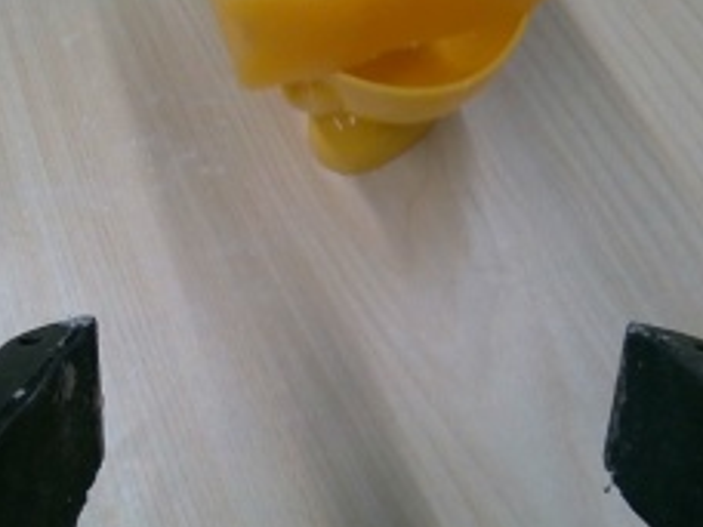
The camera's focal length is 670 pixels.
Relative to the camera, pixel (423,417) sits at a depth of 6.9 inches.
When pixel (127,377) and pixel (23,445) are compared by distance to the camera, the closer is pixel (23,445).
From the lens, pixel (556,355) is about 7.2 inches away.
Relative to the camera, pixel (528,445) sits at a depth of 6.8 inches.
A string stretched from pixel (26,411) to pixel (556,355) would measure 5.7 inches.
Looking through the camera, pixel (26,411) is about 2.7 inches away.
